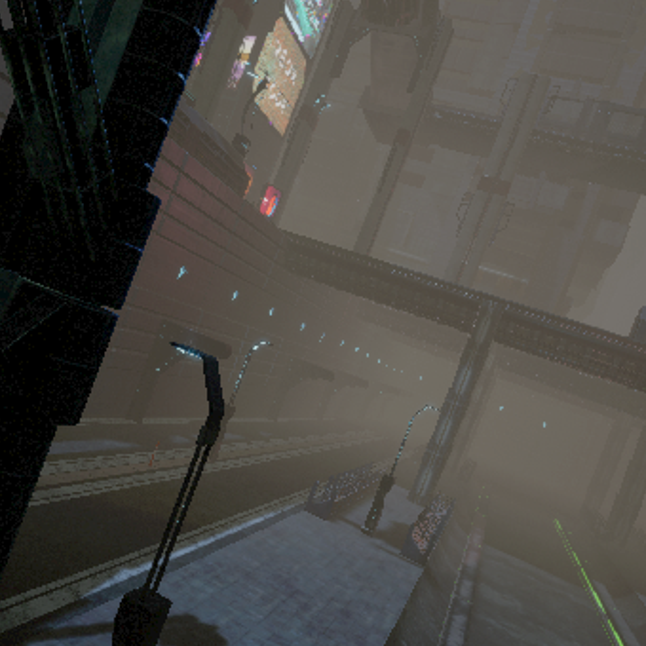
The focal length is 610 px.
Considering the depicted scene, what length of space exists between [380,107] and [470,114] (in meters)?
7.06

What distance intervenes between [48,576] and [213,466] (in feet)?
44.0

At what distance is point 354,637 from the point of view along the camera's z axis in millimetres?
14505

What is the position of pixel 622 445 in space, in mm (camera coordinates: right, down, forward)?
(30046, 12515, 63010)

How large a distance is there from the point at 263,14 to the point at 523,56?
27.9 m

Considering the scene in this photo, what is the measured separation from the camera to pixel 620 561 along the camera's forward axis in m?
41.4

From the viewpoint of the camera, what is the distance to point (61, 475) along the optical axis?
1731 cm

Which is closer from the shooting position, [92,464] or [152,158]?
[152,158]

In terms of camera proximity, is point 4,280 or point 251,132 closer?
point 4,280

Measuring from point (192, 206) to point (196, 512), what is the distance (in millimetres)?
14063

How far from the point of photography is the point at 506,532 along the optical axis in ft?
138

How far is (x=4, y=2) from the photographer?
1596cm

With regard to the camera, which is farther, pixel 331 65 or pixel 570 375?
pixel 570 375

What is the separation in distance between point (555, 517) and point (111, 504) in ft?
167

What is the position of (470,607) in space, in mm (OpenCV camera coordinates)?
(5095, 9968, 21249)

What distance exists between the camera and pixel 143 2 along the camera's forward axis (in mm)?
3159

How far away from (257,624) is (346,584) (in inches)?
201

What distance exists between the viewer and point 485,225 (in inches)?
1776

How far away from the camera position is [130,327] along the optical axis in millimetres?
25699

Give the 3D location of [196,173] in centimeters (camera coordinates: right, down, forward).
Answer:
(-558, -646, 2648)

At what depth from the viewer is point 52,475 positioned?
17.0 m

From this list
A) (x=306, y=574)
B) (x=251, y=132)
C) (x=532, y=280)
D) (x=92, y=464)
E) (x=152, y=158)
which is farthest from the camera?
(x=532, y=280)

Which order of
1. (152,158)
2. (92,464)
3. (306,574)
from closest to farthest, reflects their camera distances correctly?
(152,158), (306,574), (92,464)
